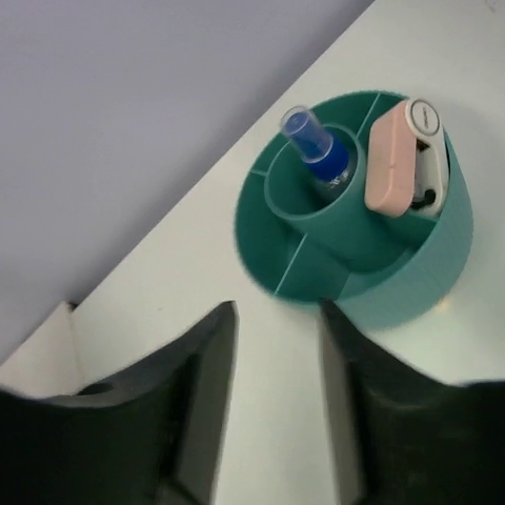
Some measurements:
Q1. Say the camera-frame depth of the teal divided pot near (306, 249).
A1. 25.7 centimetres

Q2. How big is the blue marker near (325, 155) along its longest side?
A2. 5.2 centimetres

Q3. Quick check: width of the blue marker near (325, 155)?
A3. 2.1 centimetres

